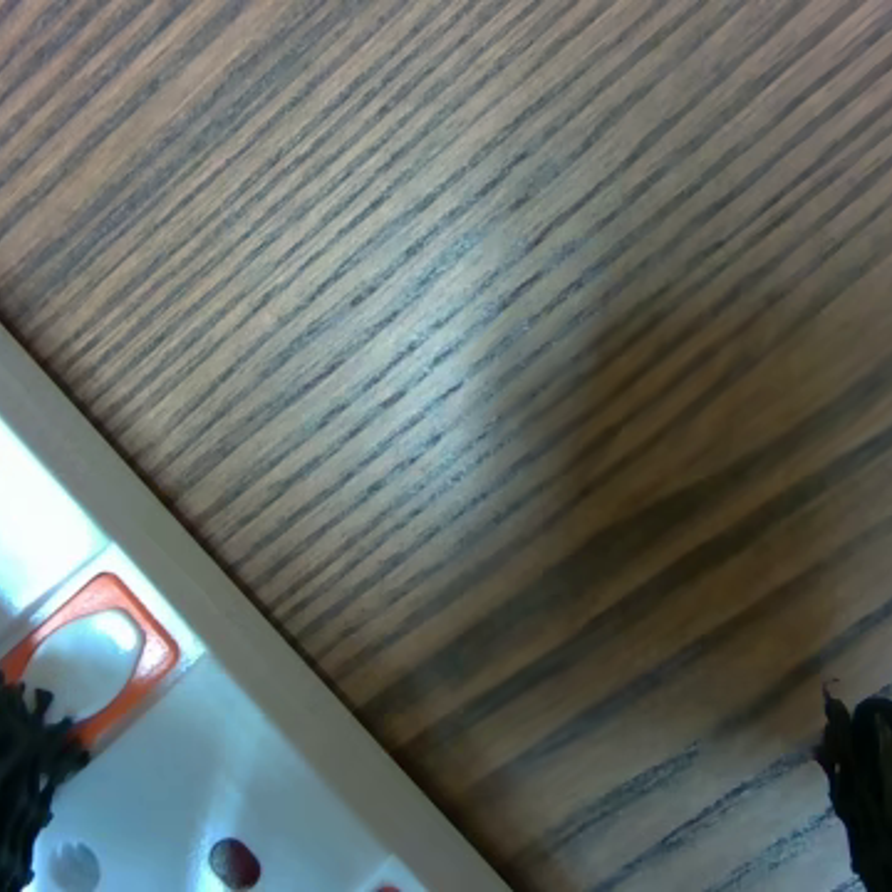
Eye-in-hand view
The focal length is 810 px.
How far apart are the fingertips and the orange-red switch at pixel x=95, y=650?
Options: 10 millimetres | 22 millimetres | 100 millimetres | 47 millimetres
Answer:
47 millimetres
